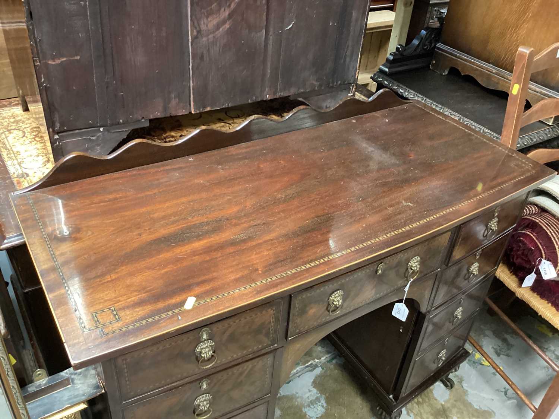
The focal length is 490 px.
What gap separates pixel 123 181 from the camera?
40.8 inches

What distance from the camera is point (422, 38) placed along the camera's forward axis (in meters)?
2.05

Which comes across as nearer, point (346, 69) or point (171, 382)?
point (171, 382)

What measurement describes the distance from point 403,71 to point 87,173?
149cm

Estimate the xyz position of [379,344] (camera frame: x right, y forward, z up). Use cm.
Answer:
(32, 155, -43)

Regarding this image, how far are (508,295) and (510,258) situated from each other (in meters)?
0.49

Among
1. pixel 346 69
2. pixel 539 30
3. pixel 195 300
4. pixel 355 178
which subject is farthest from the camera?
pixel 539 30

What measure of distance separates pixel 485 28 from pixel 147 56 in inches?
57.1

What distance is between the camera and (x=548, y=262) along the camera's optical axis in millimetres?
1432

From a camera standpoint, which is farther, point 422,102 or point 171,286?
point 422,102

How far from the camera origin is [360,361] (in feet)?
5.46

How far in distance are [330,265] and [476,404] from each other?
1.15 metres

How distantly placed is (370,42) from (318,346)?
4.23 ft

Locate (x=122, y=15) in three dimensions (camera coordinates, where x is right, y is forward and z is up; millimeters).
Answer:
(-302, 939, 373)

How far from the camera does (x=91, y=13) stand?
0.91 m

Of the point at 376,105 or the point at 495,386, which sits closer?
the point at 376,105

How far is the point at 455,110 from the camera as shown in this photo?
1818 mm

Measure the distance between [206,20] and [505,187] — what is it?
0.78 metres

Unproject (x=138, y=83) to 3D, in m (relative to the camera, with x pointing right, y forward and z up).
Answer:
(-0.30, 1.03, 0.27)

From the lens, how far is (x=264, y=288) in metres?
0.83

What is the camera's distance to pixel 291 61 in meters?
1.22

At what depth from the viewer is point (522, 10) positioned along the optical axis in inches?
69.1

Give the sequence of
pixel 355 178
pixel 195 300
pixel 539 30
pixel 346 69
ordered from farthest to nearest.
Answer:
pixel 539 30 → pixel 346 69 → pixel 355 178 → pixel 195 300
